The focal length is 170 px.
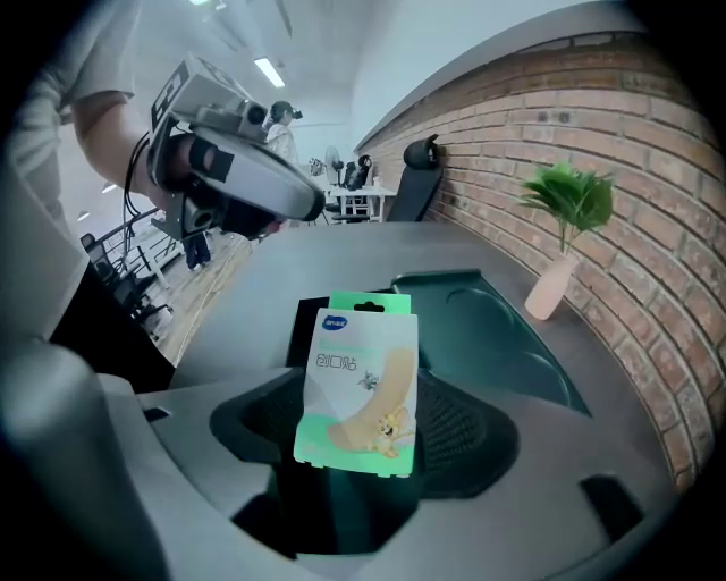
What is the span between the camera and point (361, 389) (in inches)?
3.44

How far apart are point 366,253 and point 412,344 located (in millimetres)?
379

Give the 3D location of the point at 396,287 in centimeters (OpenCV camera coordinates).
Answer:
(4.1, 0.1, 20.8)

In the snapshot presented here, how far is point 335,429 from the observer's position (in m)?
0.078

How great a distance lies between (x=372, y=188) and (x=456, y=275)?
1805 millimetres

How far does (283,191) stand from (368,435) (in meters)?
0.146

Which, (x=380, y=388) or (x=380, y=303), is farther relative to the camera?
(x=380, y=303)

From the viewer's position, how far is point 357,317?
0.339 ft

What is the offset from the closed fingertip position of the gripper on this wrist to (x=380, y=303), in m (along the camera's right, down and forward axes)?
(0.018, -0.042, 0.008)

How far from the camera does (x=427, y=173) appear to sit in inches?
29.47

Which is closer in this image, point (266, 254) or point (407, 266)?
point (407, 266)

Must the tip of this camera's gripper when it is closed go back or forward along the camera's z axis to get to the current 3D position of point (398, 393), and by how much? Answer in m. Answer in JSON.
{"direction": "back", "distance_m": 0.020}

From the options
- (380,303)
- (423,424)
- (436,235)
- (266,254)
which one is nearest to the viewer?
(423,424)

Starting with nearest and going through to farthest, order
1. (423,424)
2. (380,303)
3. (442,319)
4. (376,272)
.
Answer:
(423,424)
(380,303)
(442,319)
(376,272)

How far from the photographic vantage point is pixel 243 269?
1.276 feet

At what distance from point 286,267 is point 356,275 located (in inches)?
7.04

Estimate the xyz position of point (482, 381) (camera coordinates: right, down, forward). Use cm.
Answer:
(10.4, 8.3, 12.0)

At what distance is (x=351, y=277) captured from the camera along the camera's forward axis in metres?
0.362

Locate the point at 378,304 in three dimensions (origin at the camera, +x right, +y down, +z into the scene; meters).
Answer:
(0.010, 0.012, 0.114)

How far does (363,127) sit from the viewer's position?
1932mm

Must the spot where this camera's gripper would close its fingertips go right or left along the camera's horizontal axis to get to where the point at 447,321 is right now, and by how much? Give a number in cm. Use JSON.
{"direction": "right", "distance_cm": 9.5}

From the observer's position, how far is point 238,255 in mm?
2209

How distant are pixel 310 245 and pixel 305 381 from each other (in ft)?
1.538

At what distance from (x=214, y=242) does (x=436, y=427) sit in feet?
13.444

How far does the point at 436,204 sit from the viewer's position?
0.887m

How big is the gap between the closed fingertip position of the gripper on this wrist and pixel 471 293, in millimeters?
180

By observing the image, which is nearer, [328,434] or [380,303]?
[328,434]
